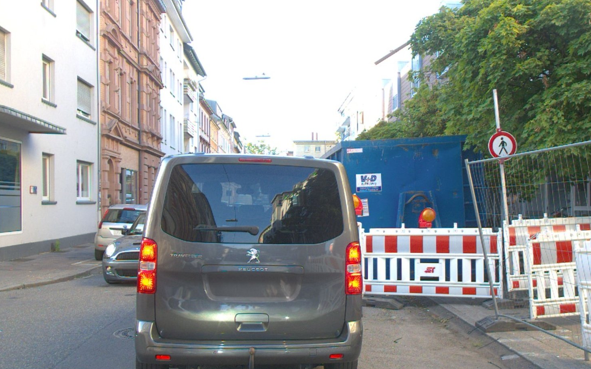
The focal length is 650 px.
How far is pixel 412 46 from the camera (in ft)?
39.1

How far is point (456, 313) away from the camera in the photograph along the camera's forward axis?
9005mm

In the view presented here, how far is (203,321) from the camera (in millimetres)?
4896

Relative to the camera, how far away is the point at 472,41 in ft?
33.4

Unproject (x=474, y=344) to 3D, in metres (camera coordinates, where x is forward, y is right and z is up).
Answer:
(7.30, 2.03, -1.74)

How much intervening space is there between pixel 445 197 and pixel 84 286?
6.91 m

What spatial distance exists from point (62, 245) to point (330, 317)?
17.1 metres

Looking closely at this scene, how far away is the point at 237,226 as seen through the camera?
16.4 ft

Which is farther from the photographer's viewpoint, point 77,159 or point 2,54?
point 77,159

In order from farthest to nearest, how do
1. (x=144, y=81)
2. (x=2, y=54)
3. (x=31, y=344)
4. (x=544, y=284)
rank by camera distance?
(x=144, y=81), (x=2, y=54), (x=544, y=284), (x=31, y=344)

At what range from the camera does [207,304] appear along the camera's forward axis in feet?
16.2

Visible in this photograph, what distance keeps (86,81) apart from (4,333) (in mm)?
17724

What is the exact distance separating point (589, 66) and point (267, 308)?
6.07 m

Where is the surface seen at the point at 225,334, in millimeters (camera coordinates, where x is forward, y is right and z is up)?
(4804, -519, -1060)

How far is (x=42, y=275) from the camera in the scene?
1395cm

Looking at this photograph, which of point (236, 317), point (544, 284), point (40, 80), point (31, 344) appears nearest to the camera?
point (236, 317)

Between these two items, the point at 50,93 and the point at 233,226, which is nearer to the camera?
the point at 233,226

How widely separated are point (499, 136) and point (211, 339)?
607 centimetres

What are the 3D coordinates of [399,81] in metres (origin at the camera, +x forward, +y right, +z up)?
(50.84, 8.14, 7.70)

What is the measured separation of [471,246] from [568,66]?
3.12m

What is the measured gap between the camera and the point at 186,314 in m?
4.90

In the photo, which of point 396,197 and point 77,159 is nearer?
point 396,197

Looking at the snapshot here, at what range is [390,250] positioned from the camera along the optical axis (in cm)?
997
